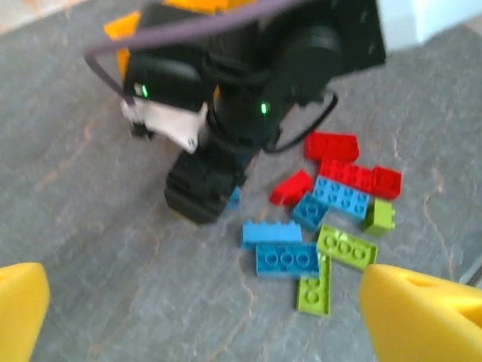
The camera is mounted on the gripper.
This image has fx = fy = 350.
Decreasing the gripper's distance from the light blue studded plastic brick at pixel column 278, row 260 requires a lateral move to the right.
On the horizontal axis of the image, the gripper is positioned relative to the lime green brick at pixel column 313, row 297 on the left.
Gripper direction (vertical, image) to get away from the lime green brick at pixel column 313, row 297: up.
